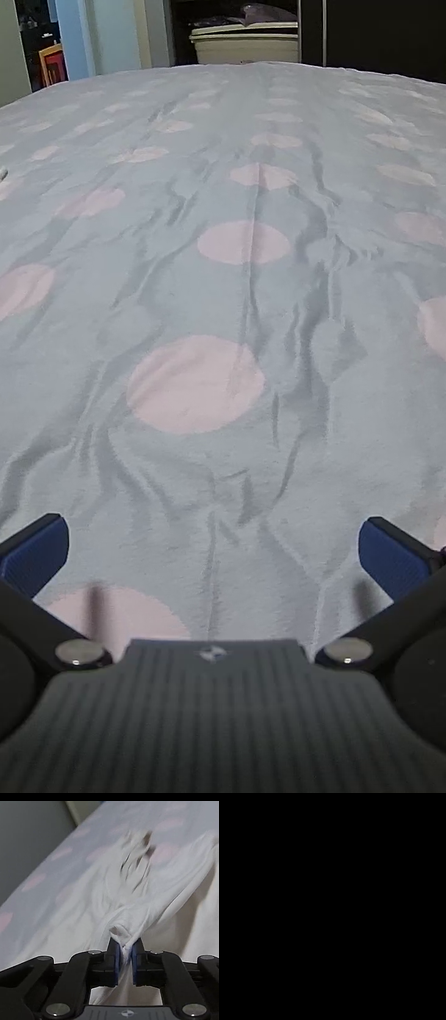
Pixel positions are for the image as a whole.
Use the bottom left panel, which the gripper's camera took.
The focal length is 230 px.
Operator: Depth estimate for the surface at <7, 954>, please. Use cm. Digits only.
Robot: 37.9
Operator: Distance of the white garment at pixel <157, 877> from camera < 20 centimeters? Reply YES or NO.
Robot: NO
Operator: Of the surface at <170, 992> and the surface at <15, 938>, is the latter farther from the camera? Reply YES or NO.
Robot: YES
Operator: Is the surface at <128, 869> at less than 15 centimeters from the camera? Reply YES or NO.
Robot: NO
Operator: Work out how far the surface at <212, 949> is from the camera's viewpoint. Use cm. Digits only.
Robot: 21.2
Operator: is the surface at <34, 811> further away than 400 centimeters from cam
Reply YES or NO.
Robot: NO
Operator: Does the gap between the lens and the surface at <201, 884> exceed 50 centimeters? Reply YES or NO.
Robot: NO
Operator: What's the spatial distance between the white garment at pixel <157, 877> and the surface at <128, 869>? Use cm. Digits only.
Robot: 5.8
